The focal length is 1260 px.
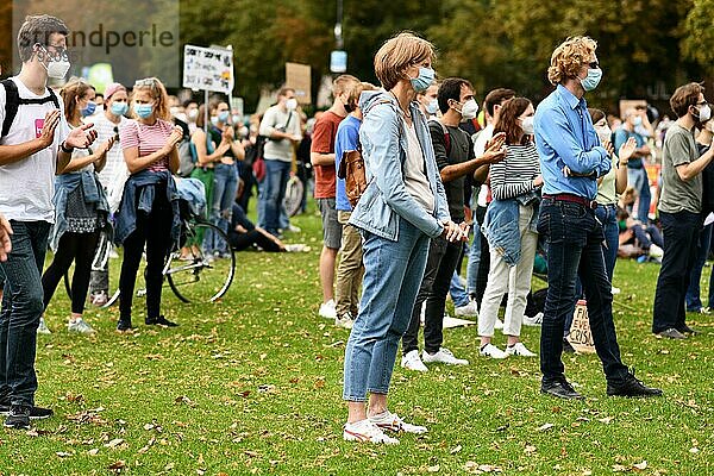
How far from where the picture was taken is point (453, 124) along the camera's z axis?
969cm

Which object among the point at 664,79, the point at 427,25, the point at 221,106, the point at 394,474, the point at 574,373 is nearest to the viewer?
the point at 394,474

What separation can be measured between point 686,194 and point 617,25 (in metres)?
30.3

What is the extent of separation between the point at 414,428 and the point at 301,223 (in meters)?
17.2

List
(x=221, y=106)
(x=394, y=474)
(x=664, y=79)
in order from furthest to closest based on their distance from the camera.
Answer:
(x=664, y=79)
(x=221, y=106)
(x=394, y=474)

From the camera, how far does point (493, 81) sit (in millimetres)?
52406

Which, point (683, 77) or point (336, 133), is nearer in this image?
point (336, 133)

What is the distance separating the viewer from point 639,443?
7.13 m

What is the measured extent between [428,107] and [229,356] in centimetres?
258

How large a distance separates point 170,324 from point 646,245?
9.22 metres

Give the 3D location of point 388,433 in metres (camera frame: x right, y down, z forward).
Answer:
(0.18, 1.12, 7.25)

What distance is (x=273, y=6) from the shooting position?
5847cm

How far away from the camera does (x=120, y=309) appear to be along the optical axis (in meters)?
11.6

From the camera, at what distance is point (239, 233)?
19.1 metres

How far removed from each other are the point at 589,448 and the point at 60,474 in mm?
2873

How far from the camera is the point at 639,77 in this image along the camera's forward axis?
141 ft

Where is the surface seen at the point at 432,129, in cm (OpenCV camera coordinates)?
(55, -80, 923)

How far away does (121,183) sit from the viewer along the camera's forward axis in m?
11.6

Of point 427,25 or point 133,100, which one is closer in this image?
point 133,100

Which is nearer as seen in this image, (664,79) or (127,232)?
(127,232)

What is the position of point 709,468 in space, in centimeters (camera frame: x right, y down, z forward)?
(185, 120, 661)

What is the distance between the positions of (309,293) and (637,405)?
21.9 ft

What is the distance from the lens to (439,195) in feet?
23.6
